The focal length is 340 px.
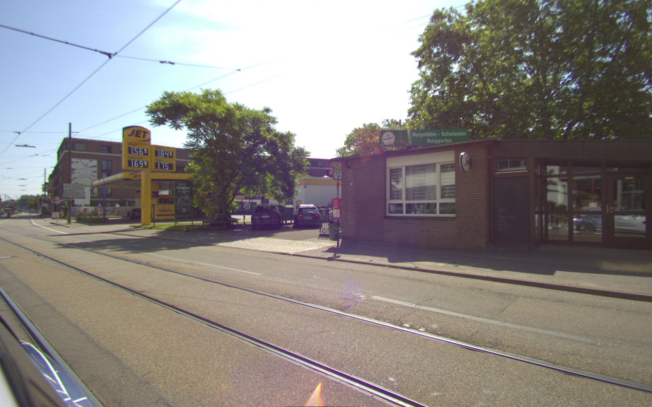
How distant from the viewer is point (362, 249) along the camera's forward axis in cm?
1193

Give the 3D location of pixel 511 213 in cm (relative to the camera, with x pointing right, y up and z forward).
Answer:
(592, -33, 1050)

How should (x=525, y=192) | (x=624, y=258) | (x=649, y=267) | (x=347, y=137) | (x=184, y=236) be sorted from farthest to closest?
1. (x=347, y=137)
2. (x=184, y=236)
3. (x=525, y=192)
4. (x=624, y=258)
5. (x=649, y=267)

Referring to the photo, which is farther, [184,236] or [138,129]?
[138,129]

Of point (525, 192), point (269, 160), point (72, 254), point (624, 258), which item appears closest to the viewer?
point (624, 258)

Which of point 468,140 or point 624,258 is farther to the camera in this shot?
point 468,140

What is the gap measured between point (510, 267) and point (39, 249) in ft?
55.5

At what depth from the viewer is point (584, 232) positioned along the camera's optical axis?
36.8ft

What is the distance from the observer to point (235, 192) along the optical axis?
23.7 metres

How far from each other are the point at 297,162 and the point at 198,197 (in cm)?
798

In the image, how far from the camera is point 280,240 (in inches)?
629

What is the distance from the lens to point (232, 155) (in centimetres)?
2247

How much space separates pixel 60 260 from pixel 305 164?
56.6 feet

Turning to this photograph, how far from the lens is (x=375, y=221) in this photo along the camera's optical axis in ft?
43.8

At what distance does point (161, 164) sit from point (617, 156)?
29.2 m

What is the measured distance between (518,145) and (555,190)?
199 cm

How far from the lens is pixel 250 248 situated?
13.6m

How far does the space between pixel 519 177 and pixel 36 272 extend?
13.3m

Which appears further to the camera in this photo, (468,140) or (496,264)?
(468,140)

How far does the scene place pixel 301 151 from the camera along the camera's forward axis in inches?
984

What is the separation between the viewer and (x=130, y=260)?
10.4m

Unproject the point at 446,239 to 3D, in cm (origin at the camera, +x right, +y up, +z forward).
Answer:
(425, -124, 1151)

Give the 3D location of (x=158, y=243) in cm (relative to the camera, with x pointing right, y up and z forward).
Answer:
(-756, -186, 1571)
